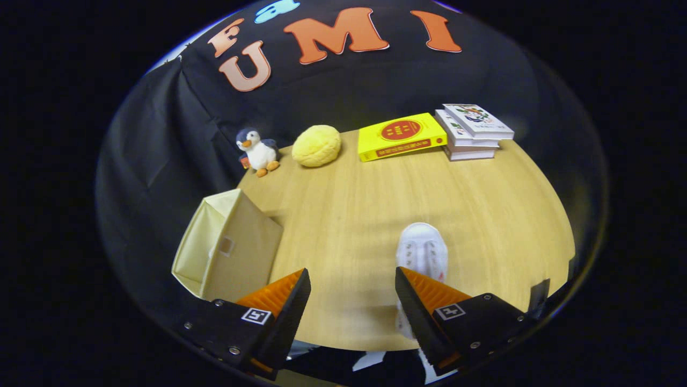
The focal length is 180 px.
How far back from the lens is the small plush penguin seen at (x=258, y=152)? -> The depth is 60.2 cm.
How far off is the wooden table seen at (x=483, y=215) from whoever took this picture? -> That's 30.7 cm.
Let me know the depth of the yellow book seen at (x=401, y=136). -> Close to 47.2 cm.
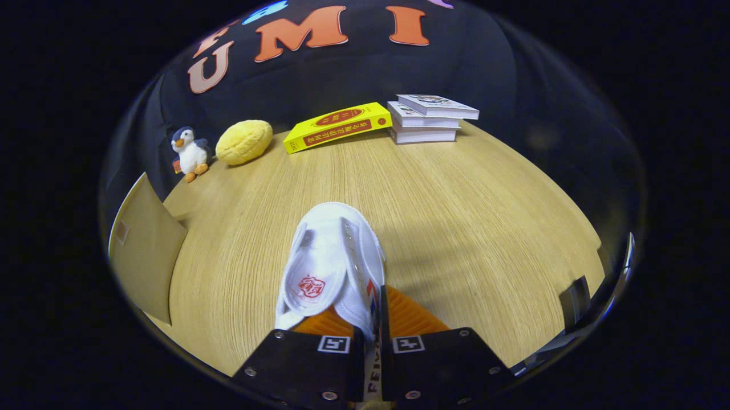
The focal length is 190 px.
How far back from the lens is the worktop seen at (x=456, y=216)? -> The depth is 23.0 cm.
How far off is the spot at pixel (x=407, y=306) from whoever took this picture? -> That's 10.6 cm.
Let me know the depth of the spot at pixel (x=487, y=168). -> Close to 30.9 cm.
